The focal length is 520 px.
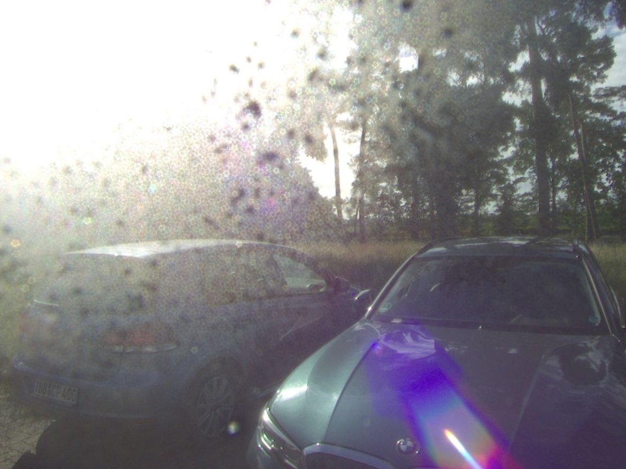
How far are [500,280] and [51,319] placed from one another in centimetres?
309

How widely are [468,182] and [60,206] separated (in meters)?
53.6

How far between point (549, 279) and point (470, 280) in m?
0.58

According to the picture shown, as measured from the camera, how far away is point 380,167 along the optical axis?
56.1 meters

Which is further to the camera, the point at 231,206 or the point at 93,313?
the point at 231,206

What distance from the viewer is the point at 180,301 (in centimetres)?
369

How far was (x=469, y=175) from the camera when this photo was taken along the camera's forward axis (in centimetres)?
1045

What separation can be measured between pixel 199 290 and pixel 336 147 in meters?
35.3

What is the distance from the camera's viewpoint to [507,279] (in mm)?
3464

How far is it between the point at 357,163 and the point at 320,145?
3177cm

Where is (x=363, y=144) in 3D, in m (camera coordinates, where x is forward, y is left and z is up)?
(50.70, -4.93, 8.36)

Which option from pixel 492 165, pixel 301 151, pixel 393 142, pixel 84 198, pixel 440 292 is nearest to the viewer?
pixel 440 292

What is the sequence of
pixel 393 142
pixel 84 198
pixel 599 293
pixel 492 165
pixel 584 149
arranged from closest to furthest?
pixel 599 293 < pixel 492 165 < pixel 84 198 < pixel 584 149 < pixel 393 142

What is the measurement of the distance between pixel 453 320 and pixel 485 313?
26 cm

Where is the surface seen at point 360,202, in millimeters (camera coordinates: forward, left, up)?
(49352, -4477, 2862)

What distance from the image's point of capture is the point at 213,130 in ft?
73.7

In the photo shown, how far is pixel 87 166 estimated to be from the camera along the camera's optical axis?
2703 cm

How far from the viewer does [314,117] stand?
730cm

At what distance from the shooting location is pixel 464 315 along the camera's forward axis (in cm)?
426

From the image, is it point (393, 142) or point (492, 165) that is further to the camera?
point (393, 142)

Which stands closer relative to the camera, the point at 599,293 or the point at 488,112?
the point at 599,293

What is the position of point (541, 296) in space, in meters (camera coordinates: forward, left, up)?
(4.00, -1.75, -0.45)

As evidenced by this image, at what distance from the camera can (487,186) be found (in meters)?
10.5
